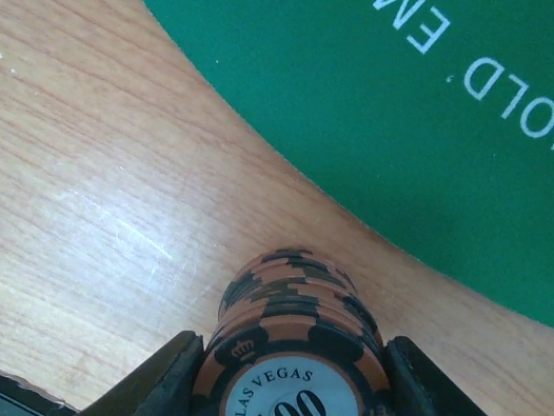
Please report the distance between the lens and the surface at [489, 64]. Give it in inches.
approx. 4.1 inches
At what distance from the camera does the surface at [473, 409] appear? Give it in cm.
approx. 6.0 centimeters
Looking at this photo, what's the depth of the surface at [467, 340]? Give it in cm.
approx. 11.7 centimeters
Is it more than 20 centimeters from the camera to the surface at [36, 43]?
no
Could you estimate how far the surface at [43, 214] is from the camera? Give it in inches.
approx. 4.6 inches
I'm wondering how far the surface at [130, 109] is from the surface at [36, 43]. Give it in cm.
approx. 2.9 centimeters
